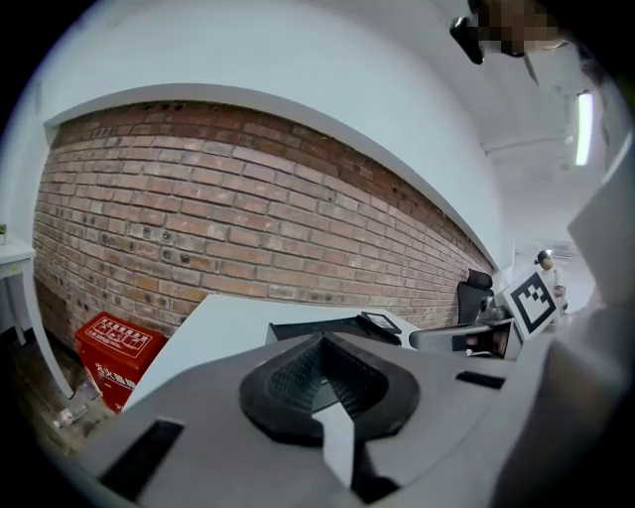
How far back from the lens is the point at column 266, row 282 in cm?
52.0 cm.

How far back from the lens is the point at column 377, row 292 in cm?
71.1 cm.

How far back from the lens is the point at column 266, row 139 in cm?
46.0 cm.

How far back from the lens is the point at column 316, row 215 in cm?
56.1 cm.

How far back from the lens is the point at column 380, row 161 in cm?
57.1 cm.

